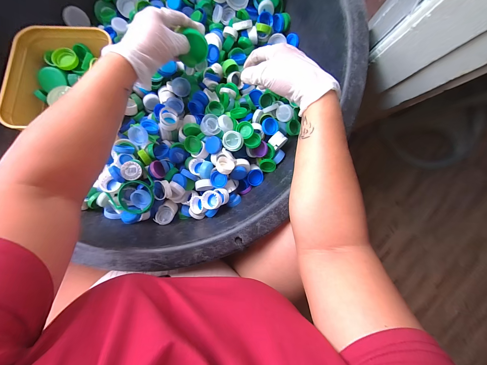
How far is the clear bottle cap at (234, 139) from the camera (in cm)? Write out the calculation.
Opposite edges: (222, 141), (243, 141)
Real size: about 3.8 cm
Size in the image = 243 - 222 = 21 px
Focal length: about 210 px
Distance from the camera = focal length * real size / size in the image = 210 * 3.8 / 21 = 38.0 cm
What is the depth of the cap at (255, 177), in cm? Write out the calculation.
Opposite edges: (255, 168), (255, 186)
Real size: about 3.4 cm
Size in the image = 186 - 168 = 18 px
Distance from the camera = focal length * real size / size in the image = 210 * 3.4 / 18 = 39.7 cm
